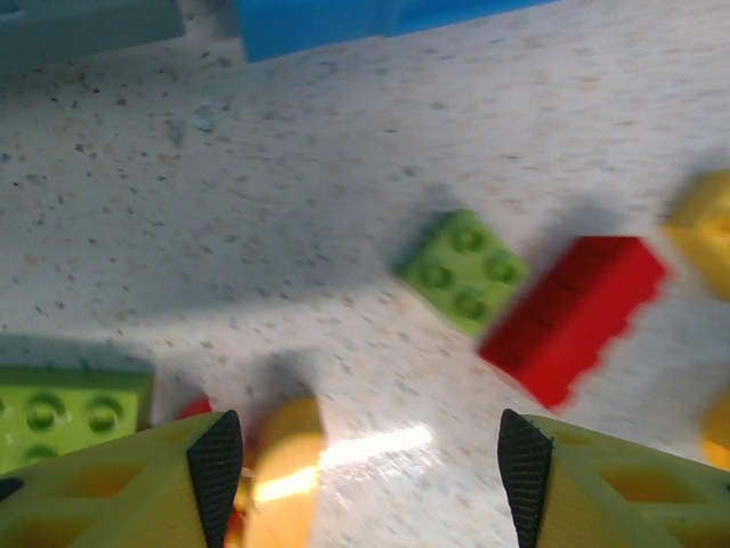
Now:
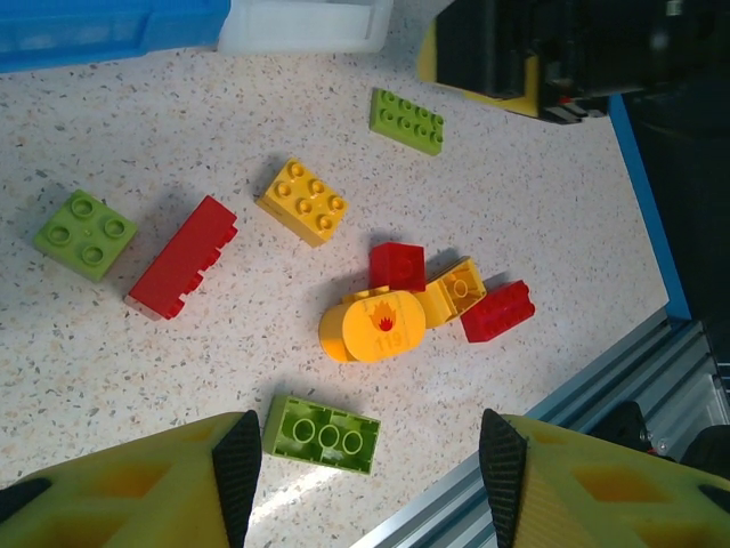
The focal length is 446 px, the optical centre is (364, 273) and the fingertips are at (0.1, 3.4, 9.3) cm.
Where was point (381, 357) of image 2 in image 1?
out of view
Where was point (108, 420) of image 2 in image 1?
[438, 497]
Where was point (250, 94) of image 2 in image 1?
[685, 48]
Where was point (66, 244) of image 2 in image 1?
[442, 289]
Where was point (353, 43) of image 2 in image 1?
out of view
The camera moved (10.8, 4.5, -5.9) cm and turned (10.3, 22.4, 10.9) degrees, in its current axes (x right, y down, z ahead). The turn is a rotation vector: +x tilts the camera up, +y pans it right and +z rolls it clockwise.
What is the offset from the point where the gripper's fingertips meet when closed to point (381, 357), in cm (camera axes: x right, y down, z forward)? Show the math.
Same point in image 1: out of view, so can't triangulate
Depth by eye ≈ 26.8 cm
Right of the camera = (x - centre x) * depth / focal length = (381 - 364) * 26.8 / 446 = 1.0 cm
Down from the camera = (y - centre y) * depth / focal length = (357 - 273) * 26.8 / 446 = 5.0 cm
Offset = (right, down, depth) - fingertips = (1.0, 5.0, 26.8) - (0.1, 3.4, 9.3) = (0.9, 1.6, 17.5) cm
Between the fingers? no
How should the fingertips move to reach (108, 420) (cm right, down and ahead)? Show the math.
Same point in image 1: (438, 497)
Lens distortion: small
With the camera's turn undone = (438, 497) rotated by (-10.3, -22.4, -10.9) degrees = (315, 603)
Shift in x = 315 - 108 = 207 px
Pixels from centre = 315 - 364 = -49 px
Depth = (focal length * move right - pixels from centre * move ahead) / shift = (446 * 10.8 - (-49) * (-5.9)) / 207 = (4816.8 - 289.1) / 207 = 4527.7 / 207 = 21.9 cm
Right of the camera ≈ -12.8 cm
Down from the camera ≈ 7.3 cm
Offset = (right, down, depth) - fingertips = (-12.8, 7.3, 21.9) - (0.1, 3.4, 9.3) = (-12.9, 3.9, 12.6) cm
Between the fingers? no
